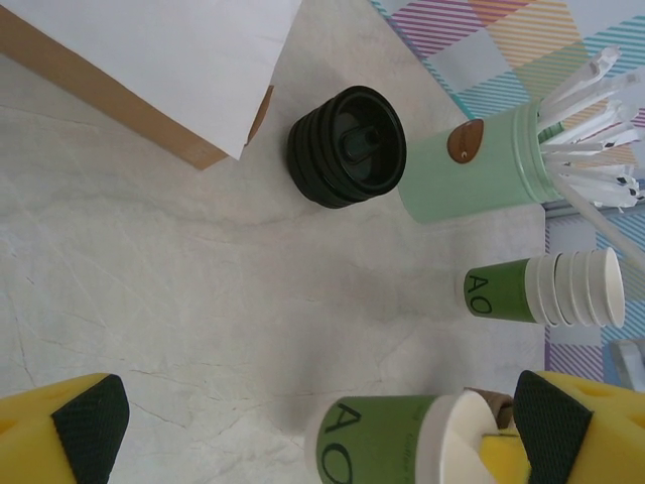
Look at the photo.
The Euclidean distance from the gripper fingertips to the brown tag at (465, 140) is 38 centimeters.
